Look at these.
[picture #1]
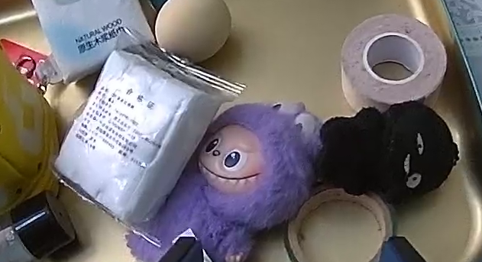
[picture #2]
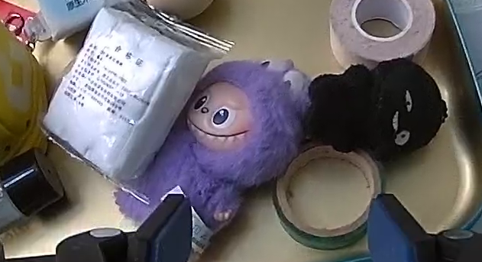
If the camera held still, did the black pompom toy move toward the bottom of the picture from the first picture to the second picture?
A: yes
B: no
B: no
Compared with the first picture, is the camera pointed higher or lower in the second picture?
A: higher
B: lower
B: lower
